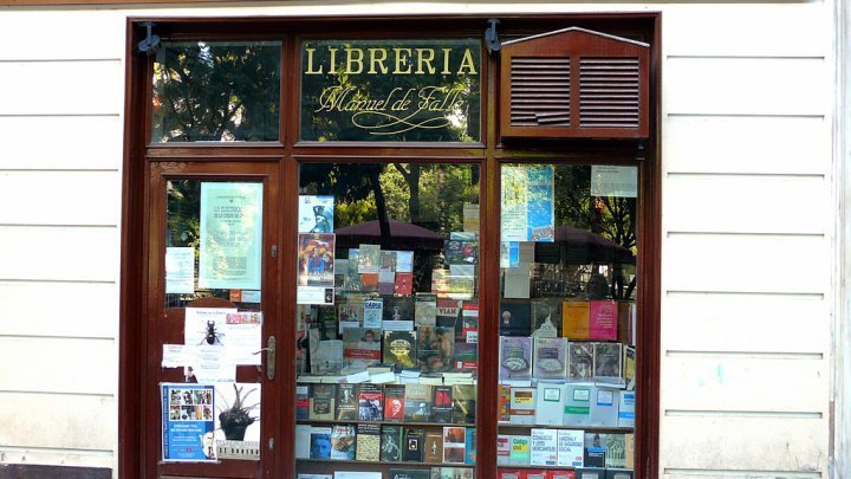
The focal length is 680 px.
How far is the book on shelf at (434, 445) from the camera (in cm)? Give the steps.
Edges: (433, 428), (433, 463)
Real span ~ 23.9 cm
Span in pixels = 463 - 428 = 35 px
Distance from the camera = focal length * real span / span in pixels = 680 * 23.9 / 35 = 464.3 cm
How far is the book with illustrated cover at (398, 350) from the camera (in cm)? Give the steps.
Edges: (400, 330), (400, 370)
Real span ~ 27.5 cm
Span in pixels = 370 - 330 = 40 px
Distance from the camera = focal length * real span / span in pixels = 680 * 27.5 / 40 = 467.5 cm
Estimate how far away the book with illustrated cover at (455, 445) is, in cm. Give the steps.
Edges: (454, 426), (454, 463)
Real span ~ 24.5 cm
Span in pixels = 463 - 426 = 37 px
Distance from the camera = focal length * real span / span in pixels = 680 * 24.5 / 37 = 450.3 cm
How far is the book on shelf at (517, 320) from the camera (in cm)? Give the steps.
Edges: (515, 300), (515, 336)
Real span ~ 23.6 cm
Span in pixels = 336 - 300 = 36 px
Distance from the camera = focal length * real span / span in pixels = 680 * 23.6 / 36 = 445.8 cm
